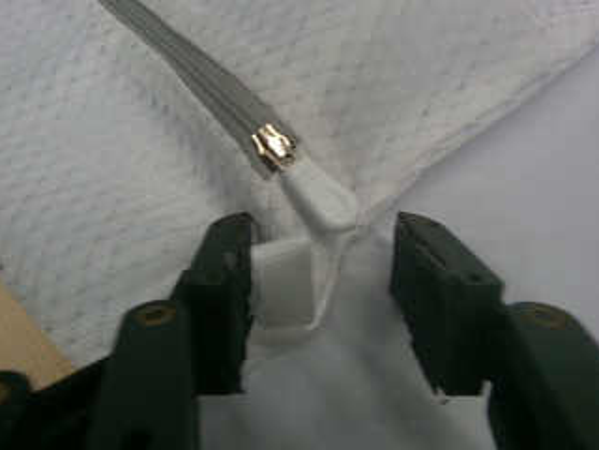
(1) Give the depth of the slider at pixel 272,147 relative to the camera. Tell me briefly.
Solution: Depth: 106mm.
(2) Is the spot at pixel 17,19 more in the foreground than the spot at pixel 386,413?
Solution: no
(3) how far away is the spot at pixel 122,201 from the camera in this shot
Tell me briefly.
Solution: Roughly 113mm.
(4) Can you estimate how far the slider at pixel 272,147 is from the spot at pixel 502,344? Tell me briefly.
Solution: approx 69mm
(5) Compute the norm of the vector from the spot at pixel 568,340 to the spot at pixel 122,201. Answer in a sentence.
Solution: It comes to 106mm.
